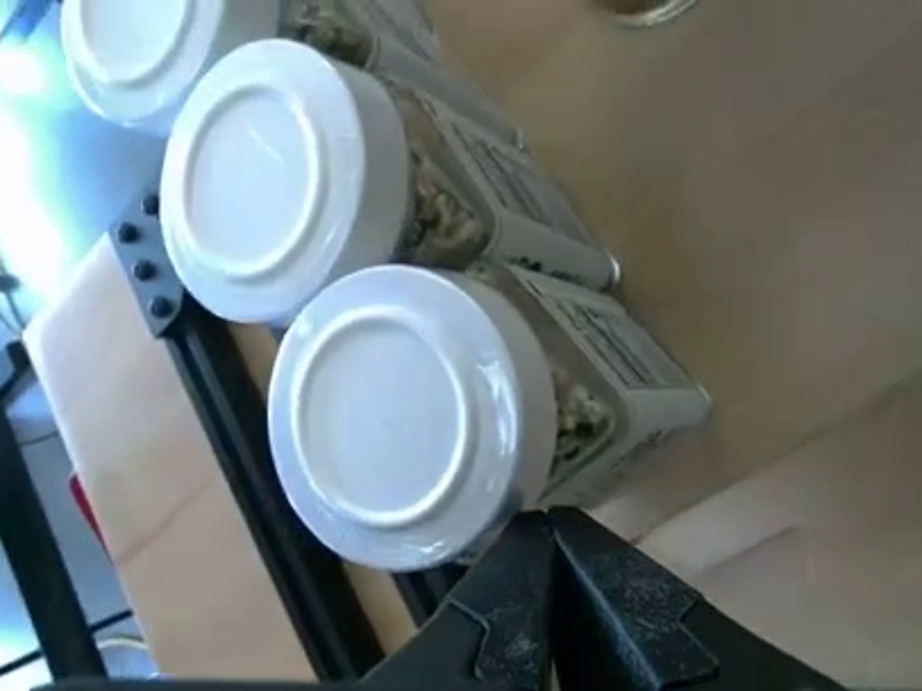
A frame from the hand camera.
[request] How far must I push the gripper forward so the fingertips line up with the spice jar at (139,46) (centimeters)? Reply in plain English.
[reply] Estimated 4.9 cm.
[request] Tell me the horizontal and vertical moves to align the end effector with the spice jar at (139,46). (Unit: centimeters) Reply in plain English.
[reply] Shift it 7.0 cm to the left and 7.3 cm up.
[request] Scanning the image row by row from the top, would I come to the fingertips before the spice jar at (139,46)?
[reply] No.
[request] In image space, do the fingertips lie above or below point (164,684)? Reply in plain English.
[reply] In the picture, the fingertips are above point (164,684).
